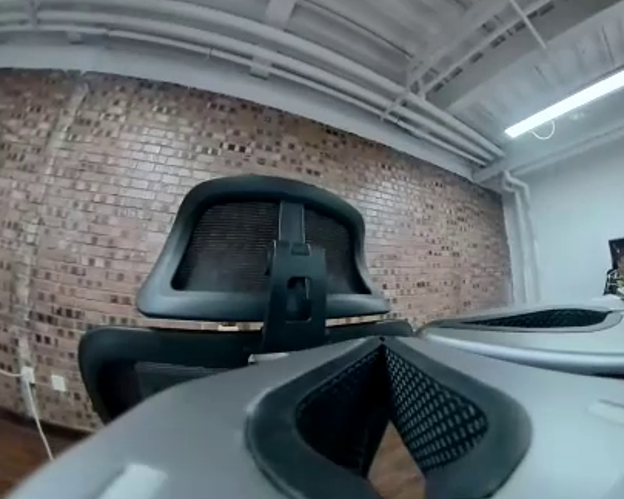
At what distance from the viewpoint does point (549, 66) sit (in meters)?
0.976

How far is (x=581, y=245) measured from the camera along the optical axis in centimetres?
149.2

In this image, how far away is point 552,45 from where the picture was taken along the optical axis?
0.660m

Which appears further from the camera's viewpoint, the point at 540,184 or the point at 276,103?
the point at 540,184

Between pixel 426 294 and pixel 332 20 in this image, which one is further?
pixel 426 294

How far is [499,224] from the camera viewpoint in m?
2.524

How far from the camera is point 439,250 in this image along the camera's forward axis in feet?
6.627

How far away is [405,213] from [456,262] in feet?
2.681

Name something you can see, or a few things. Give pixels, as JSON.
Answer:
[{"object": "chair", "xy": [268, 262]}]

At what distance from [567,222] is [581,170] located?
27.28 inches

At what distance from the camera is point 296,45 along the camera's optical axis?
1.218 m

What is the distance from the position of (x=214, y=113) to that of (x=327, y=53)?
874 mm

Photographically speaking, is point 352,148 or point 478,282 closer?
point 352,148

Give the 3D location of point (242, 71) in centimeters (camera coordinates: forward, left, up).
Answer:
(156.9, 62.7, 136.0)

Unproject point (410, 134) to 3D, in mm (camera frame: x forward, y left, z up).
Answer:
(2091, -988, 1218)

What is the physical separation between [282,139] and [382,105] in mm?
864

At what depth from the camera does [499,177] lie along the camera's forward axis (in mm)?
2255

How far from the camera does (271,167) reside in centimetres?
159.0
